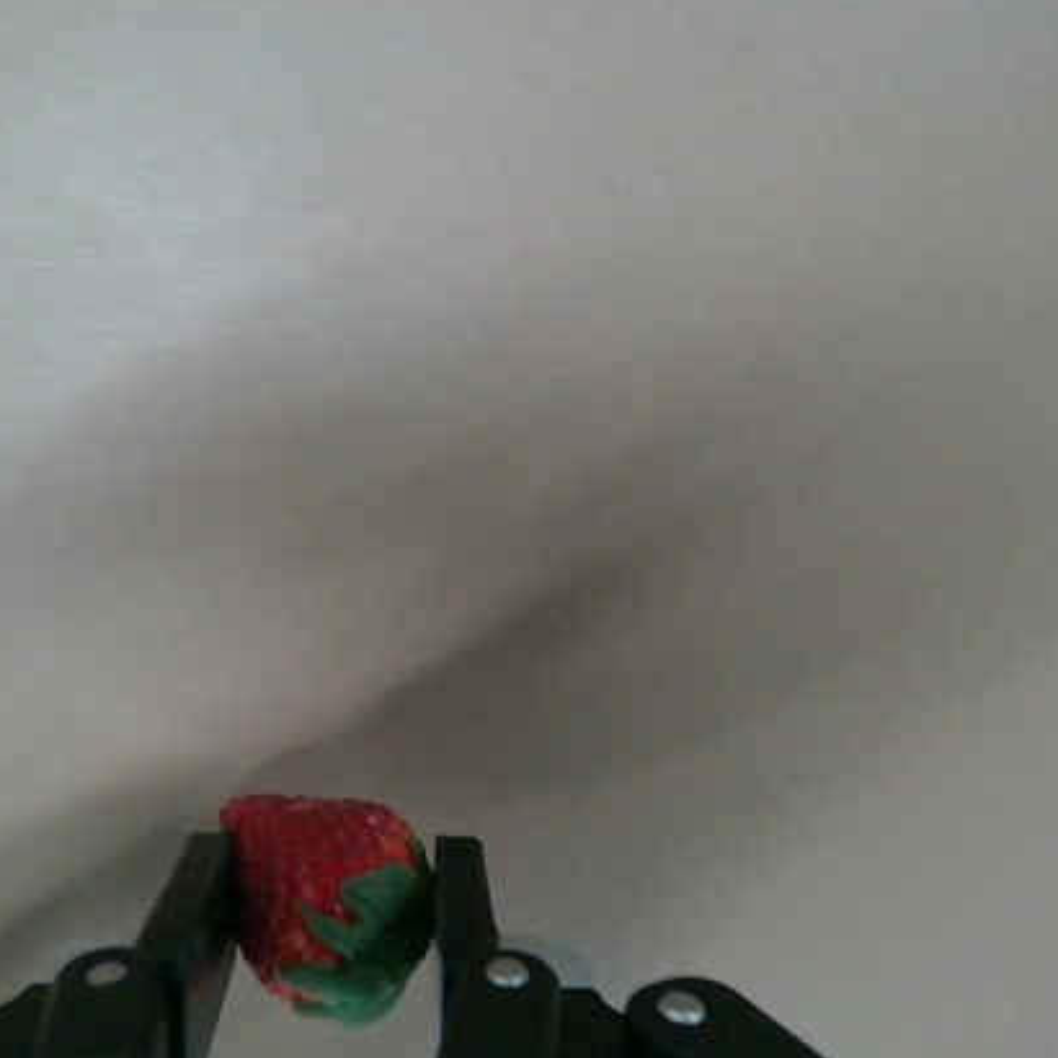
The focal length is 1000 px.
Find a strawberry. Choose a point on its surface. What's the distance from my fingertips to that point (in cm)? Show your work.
Where the fingertips would meet: pixel (329, 895), depth ≈ 16.4 cm
Strawberry: pixel (321, 901), depth ≈ 13.9 cm
Forward = object depth - fingertip depth = 13.9 - 16.4 = -2.5 cm
Right of the fingertips ≈ 0.0 cm
Down from the fingertips ≈ -0.9 cm
Straight-line distance = sqrt(forward^2 + right^2 + down^2) = sqrt((-2.5)^2 + 0.0^2 + (-0.9)^2) = 2.7 cm
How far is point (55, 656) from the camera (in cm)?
17.5
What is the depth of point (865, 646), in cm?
19.1
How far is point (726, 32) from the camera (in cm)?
17.0
